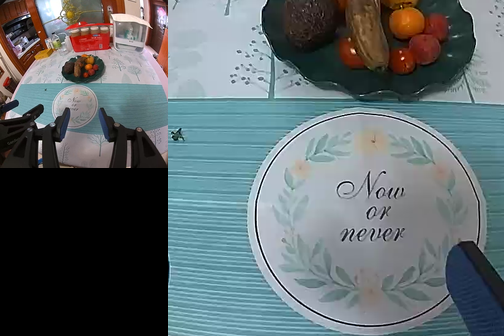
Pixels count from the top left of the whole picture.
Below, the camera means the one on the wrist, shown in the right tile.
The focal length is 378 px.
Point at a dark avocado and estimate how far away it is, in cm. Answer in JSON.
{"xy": [310, 17], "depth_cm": 36.4}
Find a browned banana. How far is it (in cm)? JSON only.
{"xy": [367, 17], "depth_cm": 33.8}
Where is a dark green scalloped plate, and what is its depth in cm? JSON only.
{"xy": [452, 71], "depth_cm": 35.9}
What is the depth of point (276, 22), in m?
0.402
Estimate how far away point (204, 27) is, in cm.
43.6
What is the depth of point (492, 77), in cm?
38.3
